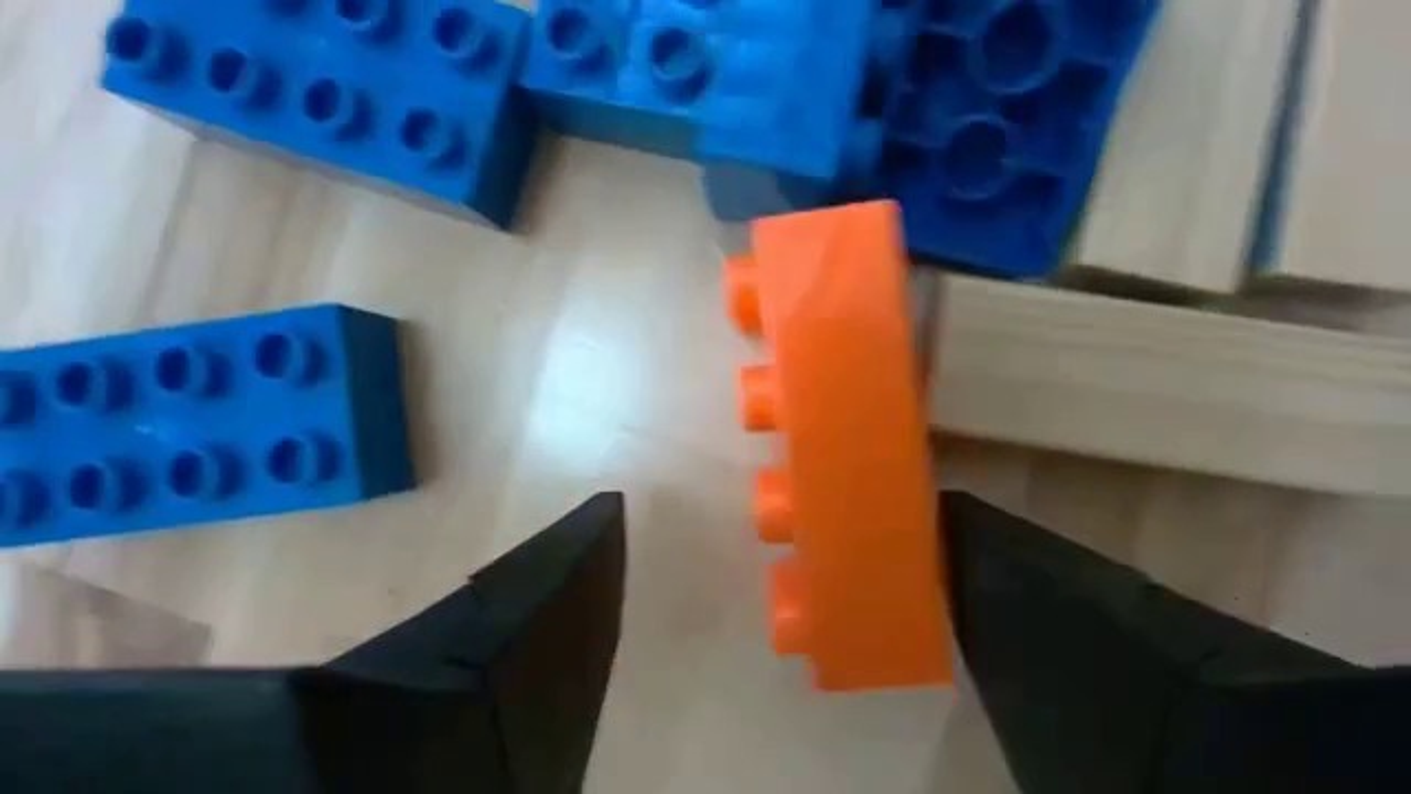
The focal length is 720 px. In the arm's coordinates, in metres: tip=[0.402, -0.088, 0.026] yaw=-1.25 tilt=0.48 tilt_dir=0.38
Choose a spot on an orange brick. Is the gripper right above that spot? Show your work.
Orange brick: pixel (849, 442)
Where the gripper would land: (778, 527)
Offset right in the image ≈ 0.008 m
Offset up in the image ≈ 0.011 m
Image right, in the arm's axes = (cos(yaw), sin(yaw)) = (cos(-1.25), sin(-1.25)) = (0.315, -0.949)
Image up, in the arm's axes = (-sin(yaw), cos(yaw)) = (0.949, 0.315)
Move = offset right × image right + offset up × image up = 0.008 × (0.315, -0.949) + 0.011 × (0.949, 0.315) = (0.013, -0.004) m
New position = tip + move = (0.402, -0.088) + (0.013, -0.004) = (0.415, -0.092) m
Distance to move = √(0.013² + (-0.004)²) = 0.014 m
Lined up (within 0.02 m)? 0.014 < 0.02, so yes
